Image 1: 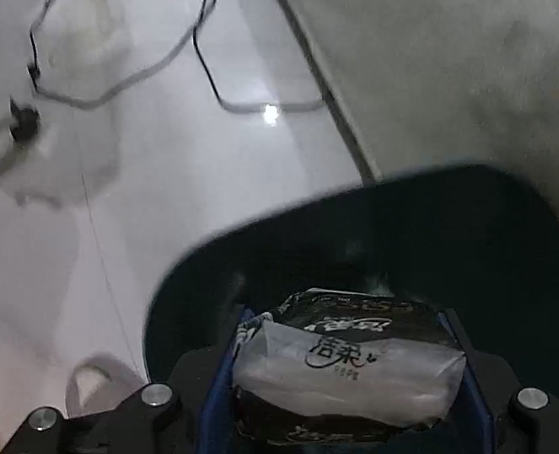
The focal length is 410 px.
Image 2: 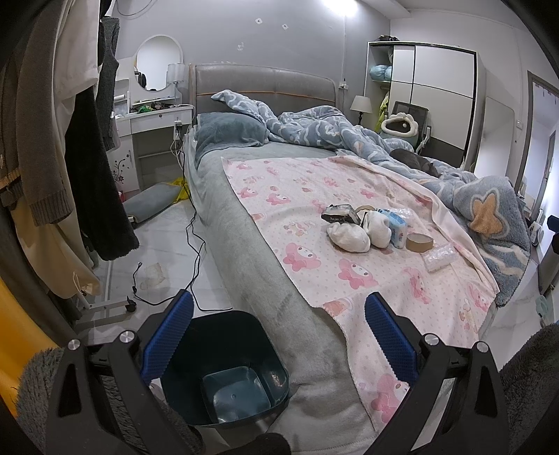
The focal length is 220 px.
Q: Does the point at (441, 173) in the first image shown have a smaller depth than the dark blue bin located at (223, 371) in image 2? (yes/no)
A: yes
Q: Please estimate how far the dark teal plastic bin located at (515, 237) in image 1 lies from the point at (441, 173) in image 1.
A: around 5.2 cm
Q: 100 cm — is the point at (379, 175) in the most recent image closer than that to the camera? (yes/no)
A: yes
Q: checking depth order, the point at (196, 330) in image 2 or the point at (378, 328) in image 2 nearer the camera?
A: the point at (378, 328) in image 2
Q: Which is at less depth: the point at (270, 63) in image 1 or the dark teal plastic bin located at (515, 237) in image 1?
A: the dark teal plastic bin located at (515, 237) in image 1
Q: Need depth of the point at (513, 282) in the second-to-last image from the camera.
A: around 18.6 cm
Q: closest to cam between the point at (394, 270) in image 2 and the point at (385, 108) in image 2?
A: the point at (394, 270) in image 2
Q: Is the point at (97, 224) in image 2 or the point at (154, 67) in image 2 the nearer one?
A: the point at (97, 224) in image 2
